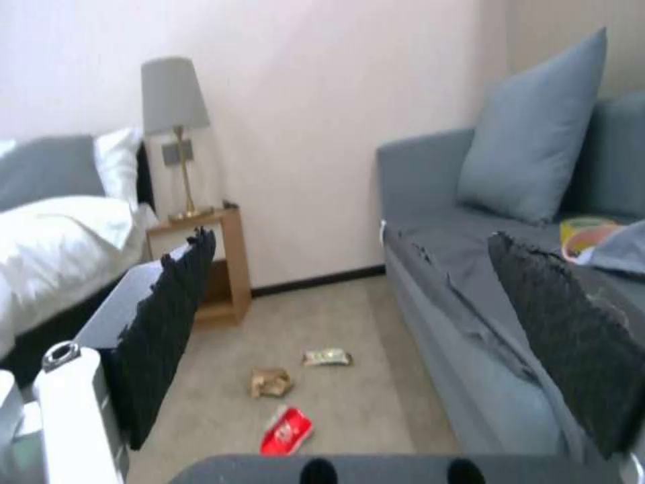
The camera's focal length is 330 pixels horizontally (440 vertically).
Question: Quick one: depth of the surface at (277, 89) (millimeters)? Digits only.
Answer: 1831

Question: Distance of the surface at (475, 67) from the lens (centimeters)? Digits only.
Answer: 178.9

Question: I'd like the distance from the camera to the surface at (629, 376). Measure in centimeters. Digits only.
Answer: 6.9

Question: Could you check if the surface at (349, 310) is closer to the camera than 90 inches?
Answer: yes

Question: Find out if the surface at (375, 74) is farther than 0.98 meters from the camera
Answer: yes

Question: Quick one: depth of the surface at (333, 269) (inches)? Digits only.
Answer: 77.7

